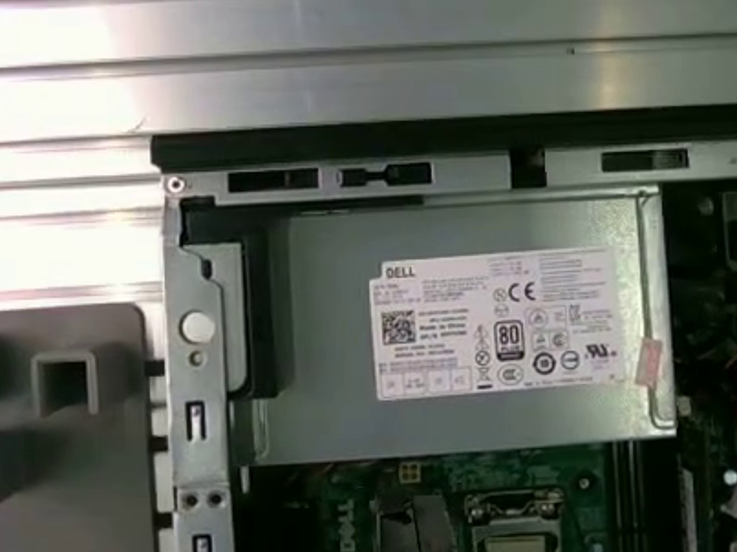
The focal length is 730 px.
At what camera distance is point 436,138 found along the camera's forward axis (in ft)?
0.697

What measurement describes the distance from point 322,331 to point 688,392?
226 mm

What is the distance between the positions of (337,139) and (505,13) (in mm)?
215

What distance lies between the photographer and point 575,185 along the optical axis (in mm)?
216

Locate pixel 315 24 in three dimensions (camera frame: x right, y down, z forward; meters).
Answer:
(-0.028, -0.135, 0.380)

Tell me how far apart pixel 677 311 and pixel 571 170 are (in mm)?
190

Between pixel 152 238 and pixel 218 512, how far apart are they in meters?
0.205

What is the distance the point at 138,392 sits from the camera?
376 millimetres

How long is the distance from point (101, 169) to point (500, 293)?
246 millimetres

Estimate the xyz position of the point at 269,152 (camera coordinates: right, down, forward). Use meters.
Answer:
(-0.029, -0.037, 0.212)

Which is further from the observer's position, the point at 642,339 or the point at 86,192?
the point at 86,192

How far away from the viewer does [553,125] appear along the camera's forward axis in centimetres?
21.3

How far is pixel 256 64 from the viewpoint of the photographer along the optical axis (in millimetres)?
380

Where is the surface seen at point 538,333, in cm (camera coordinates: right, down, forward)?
(5.3, 1.8, 22.5)

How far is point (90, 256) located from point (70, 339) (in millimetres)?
44

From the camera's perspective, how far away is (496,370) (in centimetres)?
22.5

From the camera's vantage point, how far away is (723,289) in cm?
36.4

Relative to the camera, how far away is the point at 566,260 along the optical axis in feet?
0.736

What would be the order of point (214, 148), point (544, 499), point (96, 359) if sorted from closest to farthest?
point (214, 148), point (96, 359), point (544, 499)

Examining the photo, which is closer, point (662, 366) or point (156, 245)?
point (662, 366)

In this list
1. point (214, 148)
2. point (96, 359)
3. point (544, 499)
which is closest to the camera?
point (214, 148)

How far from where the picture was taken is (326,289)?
22.3 cm
